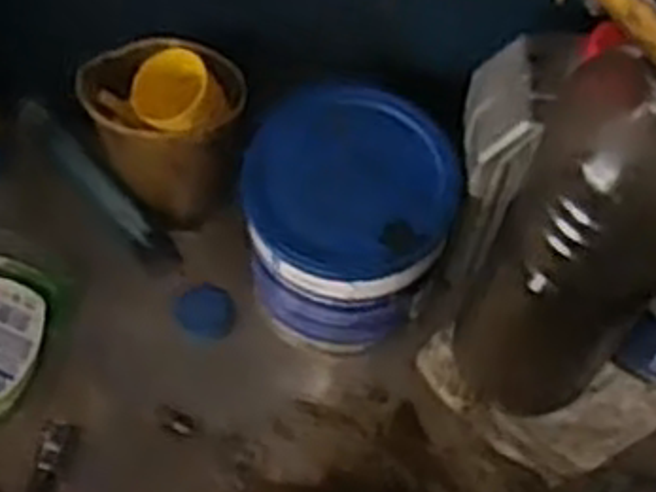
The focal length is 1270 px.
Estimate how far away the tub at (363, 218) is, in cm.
65.0
